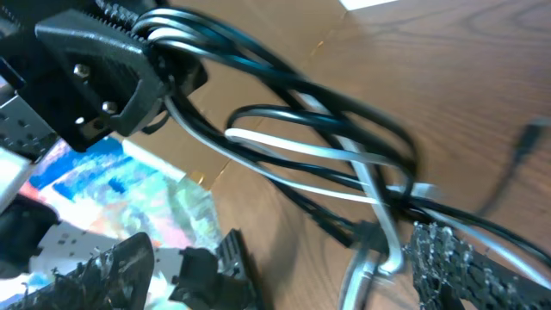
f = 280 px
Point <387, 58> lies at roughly 63 cm from the camera.
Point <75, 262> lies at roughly 38 cm from the camera.
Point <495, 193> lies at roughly 32 cm from the camera.
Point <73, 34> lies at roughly 12 cm from the camera.
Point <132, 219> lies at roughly 100 cm from the camera.
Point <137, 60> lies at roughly 11 cm from the camera.
